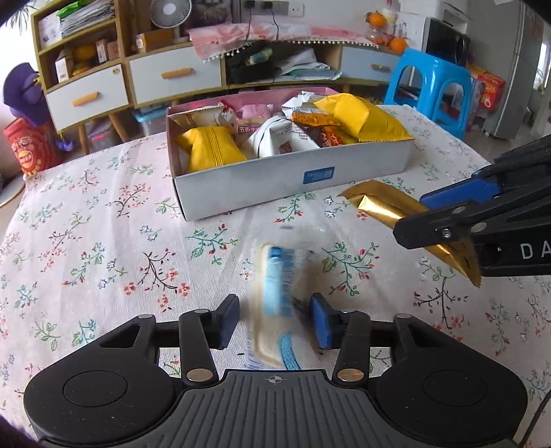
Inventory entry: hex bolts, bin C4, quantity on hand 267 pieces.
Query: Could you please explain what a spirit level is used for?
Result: A spirit level is used to check whether a surface is perfectly horizontal or vertical.
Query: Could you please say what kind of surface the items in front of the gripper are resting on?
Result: They are resting on a pale surface with a fine floral pattern.
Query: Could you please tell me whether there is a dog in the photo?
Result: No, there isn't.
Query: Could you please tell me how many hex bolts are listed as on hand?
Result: The entry lists 267 pieces on hand.
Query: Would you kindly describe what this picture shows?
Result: A black gripper reaches over a pale patterned surface holding a shiny packet and an open box full of colourful packets, with drawers and a blue stool in the background.
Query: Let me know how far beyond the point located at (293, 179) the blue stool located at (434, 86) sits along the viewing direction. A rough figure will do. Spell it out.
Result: fifty-five centimetres
